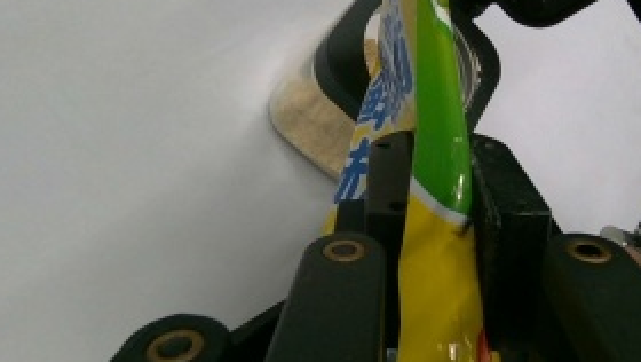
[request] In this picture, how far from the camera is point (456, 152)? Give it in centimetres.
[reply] 8.6
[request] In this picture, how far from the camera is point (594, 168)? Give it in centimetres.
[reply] 35.2
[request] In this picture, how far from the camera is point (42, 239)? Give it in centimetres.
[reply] 21.8
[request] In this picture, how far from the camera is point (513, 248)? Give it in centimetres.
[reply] 7.7
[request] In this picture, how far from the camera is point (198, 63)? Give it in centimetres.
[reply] 25.4
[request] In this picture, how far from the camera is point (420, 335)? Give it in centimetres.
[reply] 7.6
